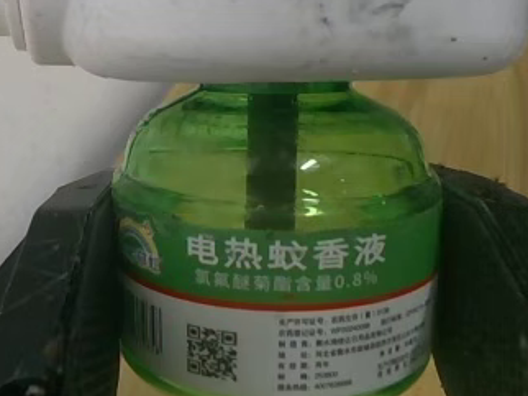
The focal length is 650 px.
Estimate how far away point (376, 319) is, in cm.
7.1
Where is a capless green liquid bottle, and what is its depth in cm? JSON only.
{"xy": [274, 248], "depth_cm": 6.7}
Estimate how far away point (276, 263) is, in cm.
6.8
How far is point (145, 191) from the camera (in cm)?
7.5
